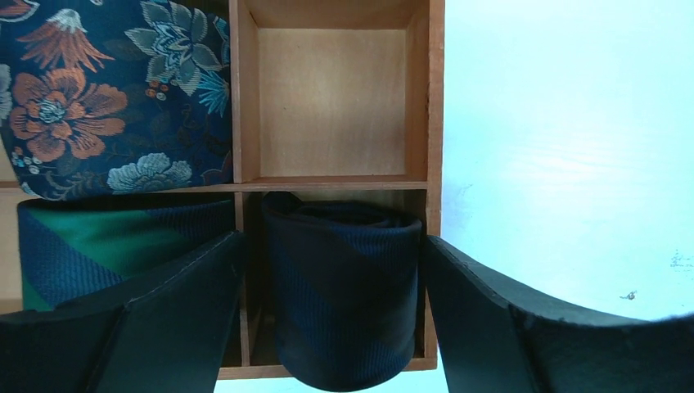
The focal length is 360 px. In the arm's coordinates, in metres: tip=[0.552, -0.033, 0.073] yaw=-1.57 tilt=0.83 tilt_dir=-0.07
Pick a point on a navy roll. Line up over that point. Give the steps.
Navy roll: at (343, 243)
Going straight down, the gripper lands at: (332, 241)
Error right in the picture ~ 0.003 m
Error up in the picture ~ 0.003 m
Picture right, in the arm's axes = (cos(yaw), sin(yaw)) = (cos(-1.57), sin(-1.57)) = (0.001, -1.000)
Picture up, in the arm's axes = (-sin(yaw), cos(yaw)) = (1.000, 0.001)
Move = error right * picture right + error up * picture up = 0.003 * (0.001, -1.000) + 0.003 * (1.000, 0.001) = (0.003, -0.003) m
New position = tip + move = (0.552, -0.033) + (0.003, -0.003) = (0.555, -0.036) m
Distance to move = sqrt(0.003**2 + (-0.003)**2) = 0.004 m
Already lined up (within 0.02 m)? 0.004 < 0.02, so yes
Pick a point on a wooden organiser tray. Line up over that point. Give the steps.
Wooden organiser tray: at (338, 59)
Going straight down, the gripper lands at: (332, 241)
Error right in the picture ~ 0.004 m
Error up in the picture ~ 0.091 m
Picture right, in the arm's axes = (cos(yaw), sin(yaw)) = (cos(-1.57), sin(-1.57)) = (0.001, -1.000)
Picture up, in the arm's axes = (-sin(yaw), cos(yaw)) = (1.000, 0.001)
Move = error right * picture right + error up * picture up = 0.004 * (0.001, -1.000) + 0.091 * (1.000, 0.001) = (0.091, -0.004) m
New position = tip + move = (0.552, -0.033) + (0.091, -0.004) = (0.643, -0.037) m
Distance to move = sqrt(0.091**2 + (-0.004)**2) = 0.091 m
Already lined up (within 0.02 m)? 0.091 >= 0.02, so no
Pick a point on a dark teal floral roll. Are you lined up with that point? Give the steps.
Dark teal floral roll: at (116, 106)
Going straight down, the gripper lands at: (332, 241)
Error right in the picture ~ -0.069 m
Error up in the picture ~ 0.049 m
Picture right, in the arm's axes = (cos(yaw), sin(yaw)) = (cos(-1.57), sin(-1.57)) = (0.001, -1.000)
Picture up, in the arm's axes = (-sin(yaw), cos(yaw)) = (1.000, 0.001)
Move = error right * picture right + error up * picture up = -0.069 * (0.001, -1.000) + 0.049 * (1.000, 0.001) = (0.049, 0.069) m
New position = tip + move = (0.552, -0.033) + (0.049, 0.069) = (0.601, 0.036) m
Distance to move = sqrt(0.049**2 + 0.069**2) = 0.085 m
Lined up (within 0.02 m)? 0.085 >= 0.02, so no
